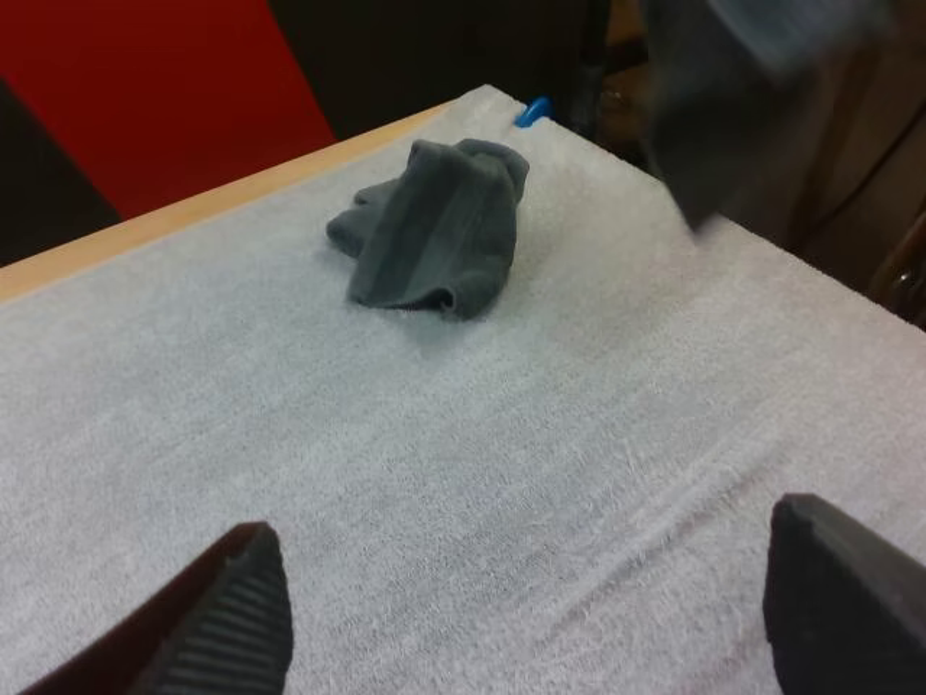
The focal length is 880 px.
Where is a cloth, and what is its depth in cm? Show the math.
Position in the image: (428, 235)
Opposite edges: (342, 213), (516, 235)
Apparent span = √((516 - 342)² + (235 - 213)²) = 175 px
Physical span ≈ 13.2 cm
Depth = focal length × physical span / apparent span = 880 × 13.2 / 175 = 66.4 cm
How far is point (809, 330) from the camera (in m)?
0.658
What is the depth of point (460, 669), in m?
0.449
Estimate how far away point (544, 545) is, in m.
0.506
